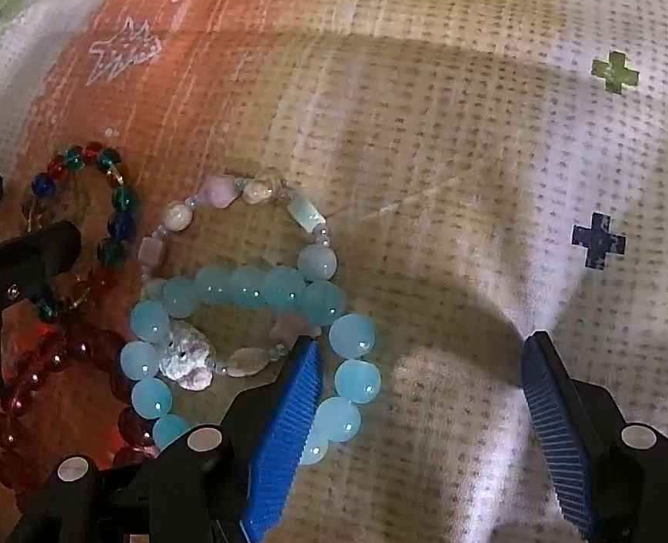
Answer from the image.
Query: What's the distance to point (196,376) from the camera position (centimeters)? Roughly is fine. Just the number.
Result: 13
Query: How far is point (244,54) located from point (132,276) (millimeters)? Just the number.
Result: 85
